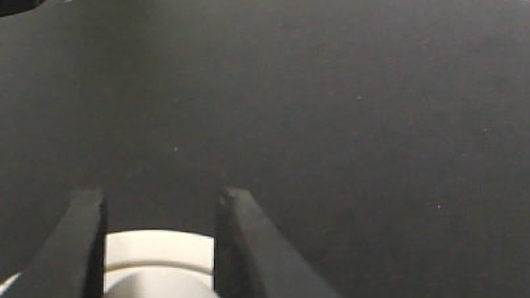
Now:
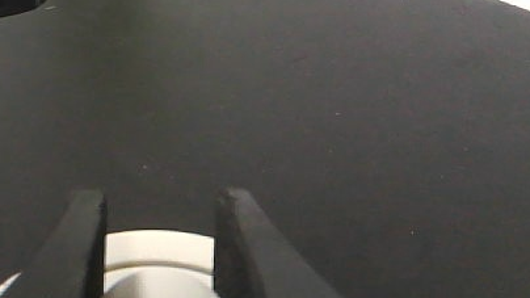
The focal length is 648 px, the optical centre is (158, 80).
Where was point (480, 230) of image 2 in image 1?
[499, 205]
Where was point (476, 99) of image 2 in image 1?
[490, 83]
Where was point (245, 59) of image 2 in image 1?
[263, 48]
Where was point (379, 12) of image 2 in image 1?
[391, 2]
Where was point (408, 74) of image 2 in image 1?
[422, 61]
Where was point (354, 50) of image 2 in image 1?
[369, 39]
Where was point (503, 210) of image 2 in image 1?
[519, 186]
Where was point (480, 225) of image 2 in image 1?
[499, 200]
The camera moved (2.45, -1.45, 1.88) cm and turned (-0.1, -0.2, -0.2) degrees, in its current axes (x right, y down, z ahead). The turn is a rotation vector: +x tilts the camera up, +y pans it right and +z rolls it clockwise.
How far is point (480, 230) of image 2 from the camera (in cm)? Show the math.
In image 1: (499, 205)
Lens distortion: small
Corrected for the turn = (499, 205) rotated by (0.1, 0.2, 0.2) degrees = (501, 205)
Shift in y = 205 - 230 = -25 px
Pixels from centre = 205 - 80 = 125 px
Depth = (focal length · move down - pixels from centre · move ahead) / shift = (648 · (-1.45) - 125 · 1.88) / (-25) = (-939.6 - 235) / (-25) = -1174.6 / (-25) = 47.0 cm
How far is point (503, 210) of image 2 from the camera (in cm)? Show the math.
In image 1: (519, 186)
Lens distortion: small
Corrected for the turn = (519, 186) rotated by (0.1, 0.2, 0.2) degrees = (521, 186)
Shift in y = 186 - 210 = -24 px
Pixels from centre = 186 - 80 = 106 px
Depth = (focal length · move down - pixels from centre · move ahead) / shift = (648 · (-1.45) - 106 · 1.88) / (-24) = (-939.6 - 199.28) / (-24) = -1138.88 / (-24) = 47.5 cm
